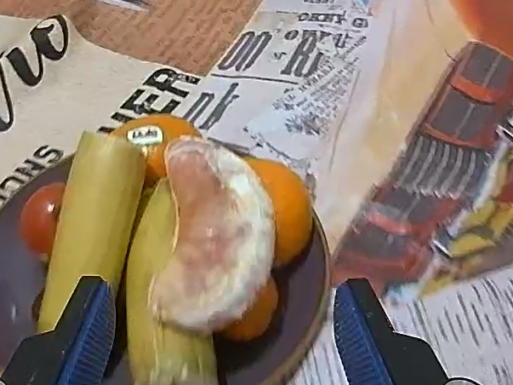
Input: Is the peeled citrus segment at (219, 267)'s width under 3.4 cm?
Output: Nope.
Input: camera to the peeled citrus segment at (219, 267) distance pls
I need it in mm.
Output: 211 mm.
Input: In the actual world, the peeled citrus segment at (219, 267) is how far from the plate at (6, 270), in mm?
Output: 136 mm.
